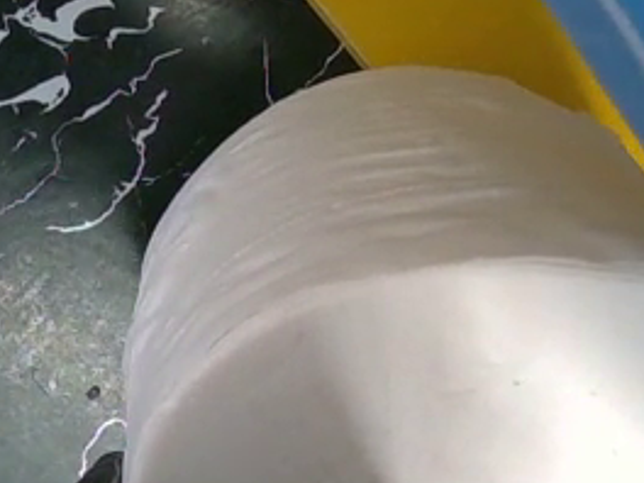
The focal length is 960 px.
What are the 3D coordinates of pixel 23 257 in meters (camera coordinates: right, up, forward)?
(-0.068, -0.004, 0.214)

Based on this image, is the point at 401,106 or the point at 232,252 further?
the point at 401,106

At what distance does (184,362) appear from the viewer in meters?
0.113

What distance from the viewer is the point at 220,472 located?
0.111 metres

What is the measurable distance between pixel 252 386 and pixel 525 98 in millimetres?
84

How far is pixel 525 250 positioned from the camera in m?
0.110

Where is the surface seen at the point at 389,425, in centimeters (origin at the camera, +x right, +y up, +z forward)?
(0.8, -2.2, 11.1)

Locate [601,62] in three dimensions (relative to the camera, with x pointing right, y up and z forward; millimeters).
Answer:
(23, 15, 84)

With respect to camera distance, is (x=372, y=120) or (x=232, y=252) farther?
(x=372, y=120)

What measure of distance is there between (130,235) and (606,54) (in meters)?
0.152

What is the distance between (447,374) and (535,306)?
0.040 feet

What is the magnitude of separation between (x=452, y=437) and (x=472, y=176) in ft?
0.118

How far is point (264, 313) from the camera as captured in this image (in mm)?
108

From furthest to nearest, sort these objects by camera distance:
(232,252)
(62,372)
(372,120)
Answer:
(62,372) → (372,120) → (232,252)

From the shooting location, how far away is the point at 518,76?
21.6 cm

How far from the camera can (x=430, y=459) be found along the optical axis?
0.113 metres

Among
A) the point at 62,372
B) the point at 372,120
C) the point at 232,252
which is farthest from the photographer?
the point at 62,372

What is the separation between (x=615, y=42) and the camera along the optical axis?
7.9 centimetres

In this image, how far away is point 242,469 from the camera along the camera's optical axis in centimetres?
11.1

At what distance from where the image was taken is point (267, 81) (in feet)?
0.706

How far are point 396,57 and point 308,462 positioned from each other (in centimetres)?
12.0

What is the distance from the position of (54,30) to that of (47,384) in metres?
0.081
